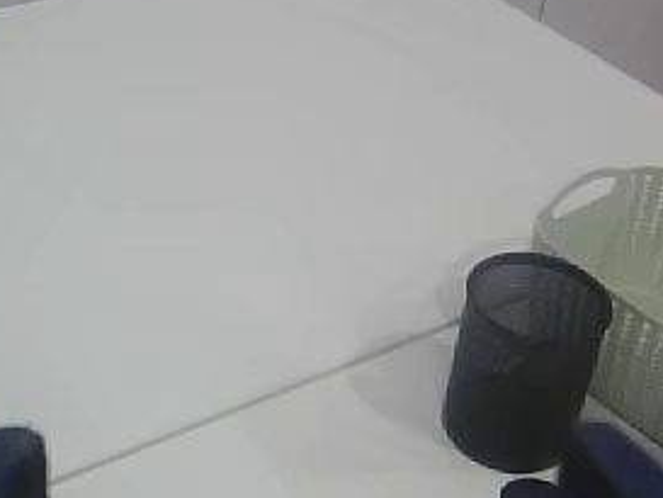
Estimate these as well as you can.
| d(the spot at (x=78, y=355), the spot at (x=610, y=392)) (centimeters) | 33.6 |
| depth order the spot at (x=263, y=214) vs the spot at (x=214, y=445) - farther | spot at (x=263, y=214) |
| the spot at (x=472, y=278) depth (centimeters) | 69.7 |
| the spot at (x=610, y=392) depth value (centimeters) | 75.7 |
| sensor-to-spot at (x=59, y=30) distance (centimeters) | 110.7 |
